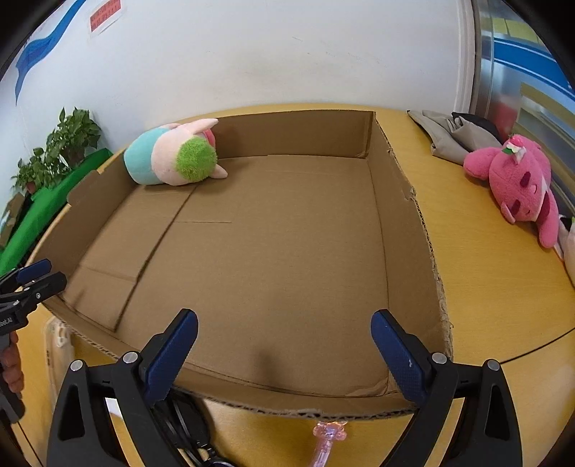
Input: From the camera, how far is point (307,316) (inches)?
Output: 6.6 inches
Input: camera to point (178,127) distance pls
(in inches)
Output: 10.7 inches
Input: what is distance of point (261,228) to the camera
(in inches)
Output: 9.4 inches
